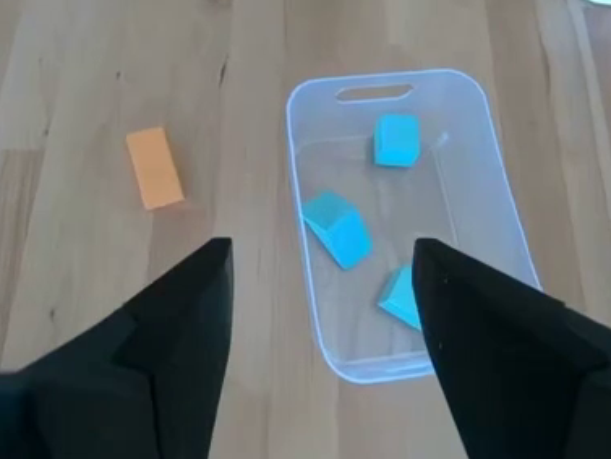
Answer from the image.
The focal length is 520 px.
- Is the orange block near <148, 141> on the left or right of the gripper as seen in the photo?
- left
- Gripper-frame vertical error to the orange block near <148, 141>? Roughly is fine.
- down: 7 cm
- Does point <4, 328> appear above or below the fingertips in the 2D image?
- below
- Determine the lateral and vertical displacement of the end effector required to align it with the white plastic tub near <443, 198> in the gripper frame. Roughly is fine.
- right: 13 cm; down: 12 cm
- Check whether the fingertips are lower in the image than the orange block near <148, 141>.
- yes
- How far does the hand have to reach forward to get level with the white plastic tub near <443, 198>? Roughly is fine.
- 29 cm
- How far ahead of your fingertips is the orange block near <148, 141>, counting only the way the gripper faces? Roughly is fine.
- 30 cm
